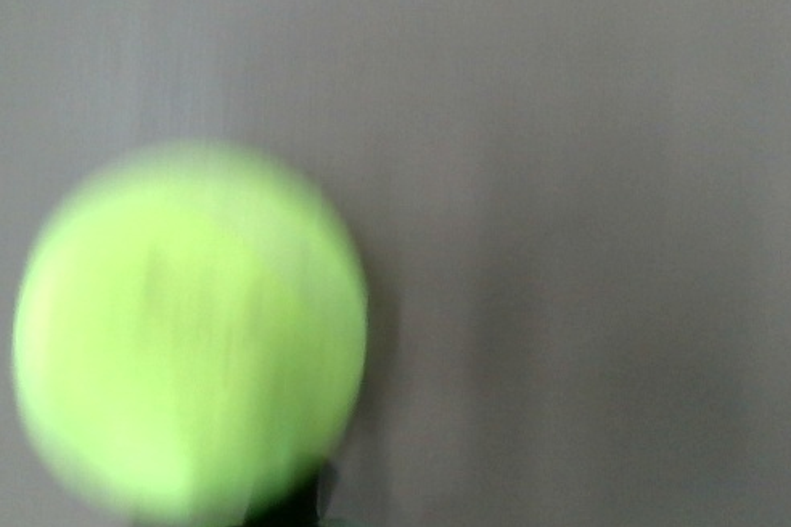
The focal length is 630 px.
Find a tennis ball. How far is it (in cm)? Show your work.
Position in the image: (190, 318)
Endpoints: (189, 143), (189, 518)
Apparent size = 518 - 143 = 375 px
True size: about 8.1 cm
Distance = focal length * true size / apparent size = 630 * 8.1 / 375 = 13.6 cm
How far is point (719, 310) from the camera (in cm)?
13.9
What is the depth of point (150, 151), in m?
0.141
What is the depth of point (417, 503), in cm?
14.3
